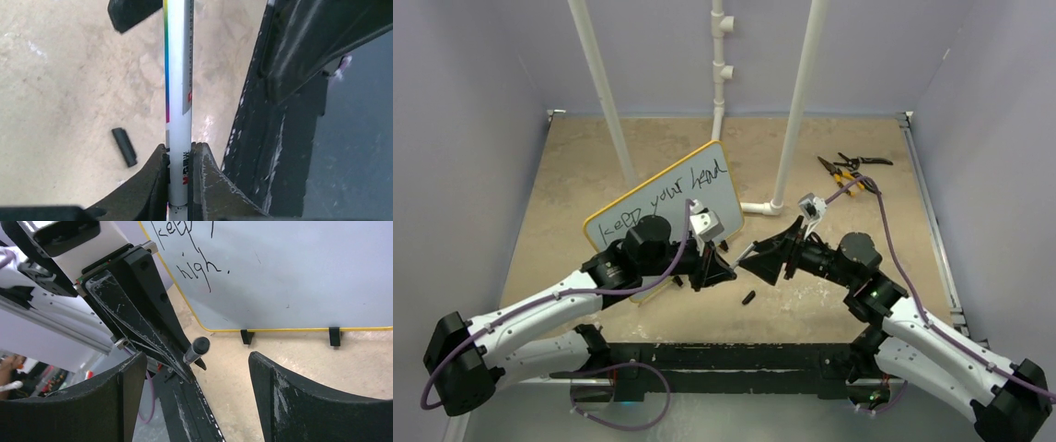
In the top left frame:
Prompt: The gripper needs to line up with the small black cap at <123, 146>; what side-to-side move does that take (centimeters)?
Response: left 7.0 centimeters

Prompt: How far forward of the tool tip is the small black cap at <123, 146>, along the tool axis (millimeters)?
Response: about 94 millimeters

